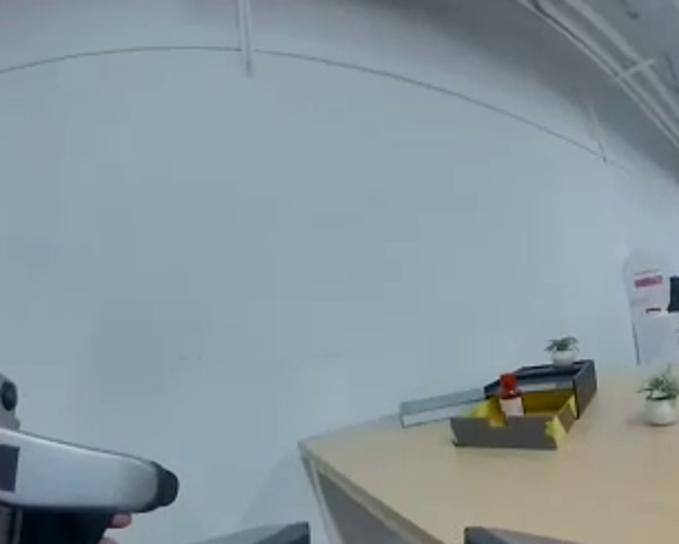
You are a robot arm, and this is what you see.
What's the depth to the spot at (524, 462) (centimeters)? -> around 38.6 cm
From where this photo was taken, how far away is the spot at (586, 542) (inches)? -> around 7.0 in
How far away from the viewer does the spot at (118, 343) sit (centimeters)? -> around 82.7 cm
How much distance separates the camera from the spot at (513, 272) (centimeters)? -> around 144.6 cm
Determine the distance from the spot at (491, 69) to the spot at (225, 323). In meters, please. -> around 2.172 m
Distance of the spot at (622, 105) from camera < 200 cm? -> no
